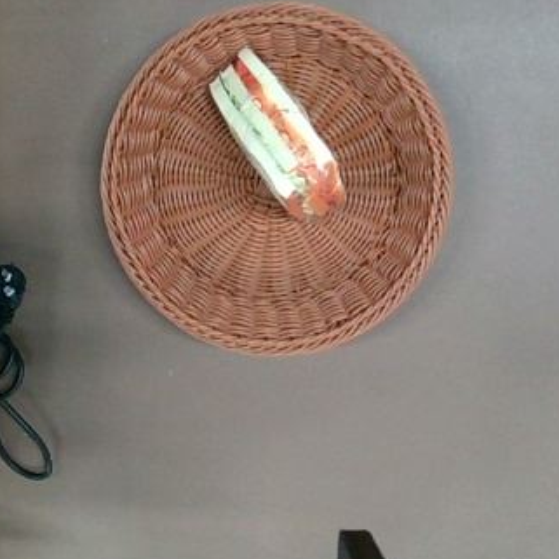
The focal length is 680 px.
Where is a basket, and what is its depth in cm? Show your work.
Position in the image: (199, 253)
Endpoints: (276, 2), (276, 354)
Apparent span = 354 - 2 = 352 px
True span ≈ 29.2 cm
Depth = focal length * true span / apparent span = 680 * 29.2 / 352 = 56.4 cm
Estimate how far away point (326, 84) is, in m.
0.580
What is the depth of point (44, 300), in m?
0.664
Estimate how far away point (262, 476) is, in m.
0.696
